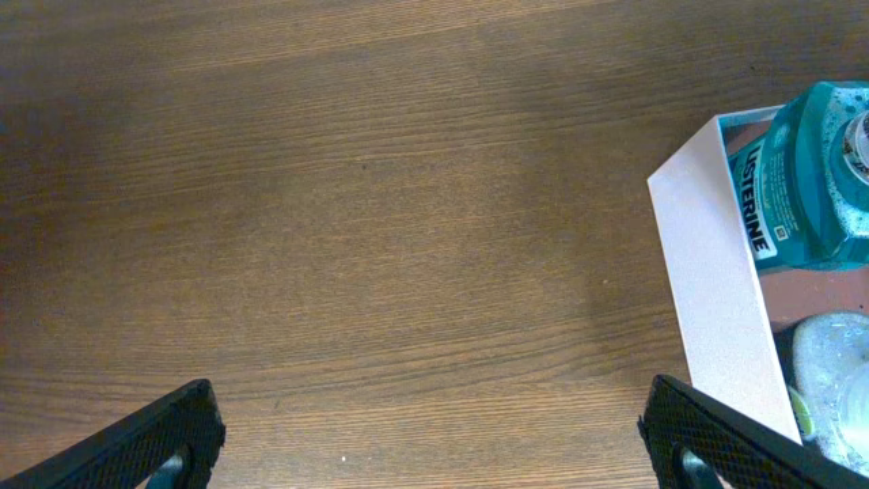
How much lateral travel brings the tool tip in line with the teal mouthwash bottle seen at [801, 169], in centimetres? My estimate is 14.9 cm right.
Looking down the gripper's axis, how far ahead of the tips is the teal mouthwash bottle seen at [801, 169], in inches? Approx. 4.0 in.
